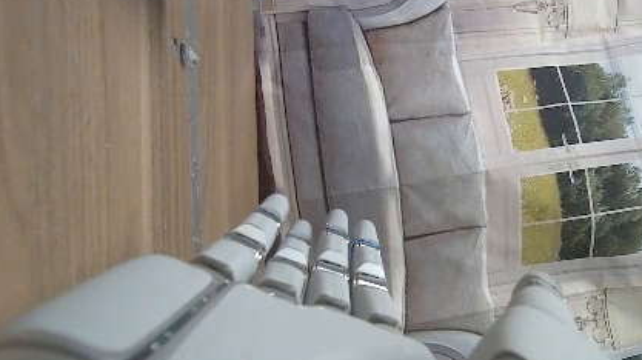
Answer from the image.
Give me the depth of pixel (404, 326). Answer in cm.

55 cm

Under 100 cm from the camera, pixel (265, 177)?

Yep

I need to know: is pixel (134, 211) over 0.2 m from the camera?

Yep

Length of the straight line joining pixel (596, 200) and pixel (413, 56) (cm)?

41 cm

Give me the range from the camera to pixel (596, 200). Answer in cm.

52 cm

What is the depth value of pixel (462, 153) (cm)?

56 cm

